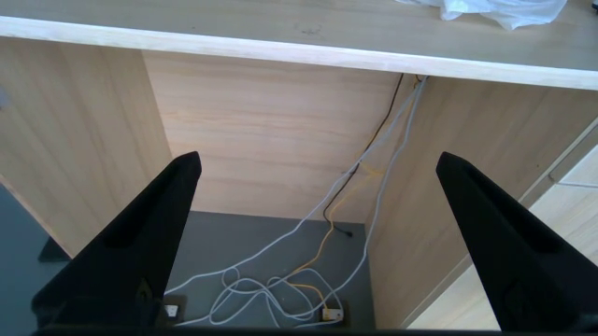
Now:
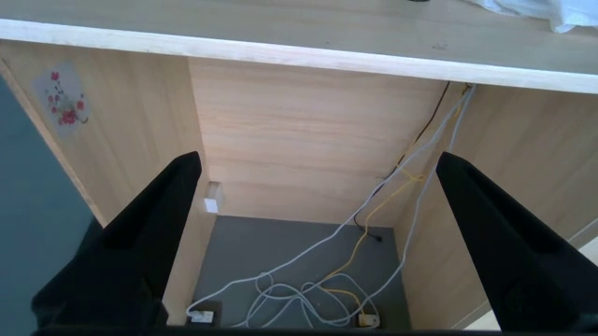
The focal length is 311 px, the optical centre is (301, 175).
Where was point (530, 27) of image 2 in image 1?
[421, 14]
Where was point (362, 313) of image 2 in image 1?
[325, 307]
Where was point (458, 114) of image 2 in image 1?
[413, 108]
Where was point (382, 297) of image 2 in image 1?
[346, 291]
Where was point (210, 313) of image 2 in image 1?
[174, 307]
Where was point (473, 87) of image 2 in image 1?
[423, 80]
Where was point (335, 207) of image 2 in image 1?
[304, 203]
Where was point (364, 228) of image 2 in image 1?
[331, 223]
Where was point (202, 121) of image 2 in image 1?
[163, 115]
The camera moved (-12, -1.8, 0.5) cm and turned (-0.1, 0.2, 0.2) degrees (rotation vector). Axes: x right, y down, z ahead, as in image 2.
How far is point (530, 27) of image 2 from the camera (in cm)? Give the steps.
In image 1: (421, 14)
Lens distortion: small
With the camera's turn undone = (421, 14) rotated by (0.1, -0.2, -0.2) degrees = (419, 13)
Parallax in x = 419 - 530 = -111 px
Pixels from centre = 419 - 301 = 118 px
Depth = (focal length * move right - pixels from centre * move ahead) / parallax = (311 * (-12) - 118 * 0.5) / (-111) = (-3732 - 59) / (-111) = -3791 / (-111) = 34.2 cm
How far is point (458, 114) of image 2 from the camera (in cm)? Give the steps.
In image 1: (413, 108)
Lens distortion: small
With the camera's turn undone = (413, 108) rotated by (0.1, -0.2, -0.2) degrees = (412, 107)
Parallax in x = 412 - 458 = -46 px
Pixels from centre = 412 - 301 = 111 px
Depth = (focal length * move right - pixels from centre * move ahead) / parallax = (311 * (-12) - 111 * 0.5) / (-46) = (-3732 - 55.5) / (-46) = -3787.5 / (-46) = 82.3 cm
